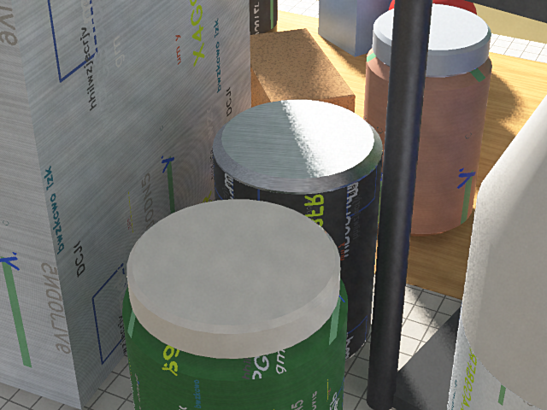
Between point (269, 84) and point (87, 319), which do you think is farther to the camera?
point (269, 84)

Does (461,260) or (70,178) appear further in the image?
(461,260)

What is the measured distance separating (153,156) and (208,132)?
58mm

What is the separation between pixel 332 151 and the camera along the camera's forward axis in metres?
0.409

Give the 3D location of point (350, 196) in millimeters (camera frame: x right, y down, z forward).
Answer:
(32, -3, 401)

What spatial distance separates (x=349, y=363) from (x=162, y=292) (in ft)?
0.520

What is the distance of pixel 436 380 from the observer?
17.30 inches

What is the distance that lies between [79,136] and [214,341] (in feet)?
0.370

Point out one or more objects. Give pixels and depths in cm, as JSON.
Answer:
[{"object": "jar", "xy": [236, 311], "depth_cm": 32.1}]

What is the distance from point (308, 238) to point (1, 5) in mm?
134

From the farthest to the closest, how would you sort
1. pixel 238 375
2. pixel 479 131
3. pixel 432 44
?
pixel 479 131 → pixel 432 44 → pixel 238 375

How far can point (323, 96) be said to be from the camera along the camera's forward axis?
0.602 metres

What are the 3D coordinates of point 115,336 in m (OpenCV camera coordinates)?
(-0.073, 0.062, 0.451)

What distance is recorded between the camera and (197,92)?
474 millimetres

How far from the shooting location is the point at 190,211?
367mm

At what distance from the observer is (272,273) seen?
13.25 inches

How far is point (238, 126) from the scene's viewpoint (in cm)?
42.7

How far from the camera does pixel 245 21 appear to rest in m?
0.510
